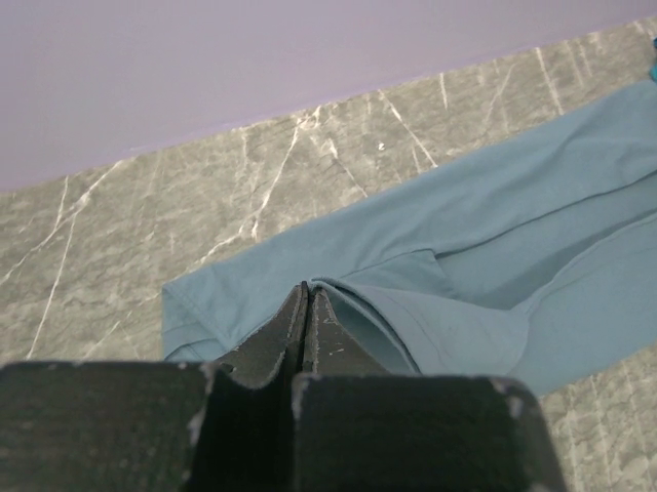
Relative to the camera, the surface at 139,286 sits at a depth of 438 mm.
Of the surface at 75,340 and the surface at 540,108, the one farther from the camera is the surface at 540,108.
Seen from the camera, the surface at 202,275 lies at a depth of 438 mm.
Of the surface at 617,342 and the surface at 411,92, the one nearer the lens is the surface at 617,342.
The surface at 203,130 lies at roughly 516 mm from the camera.
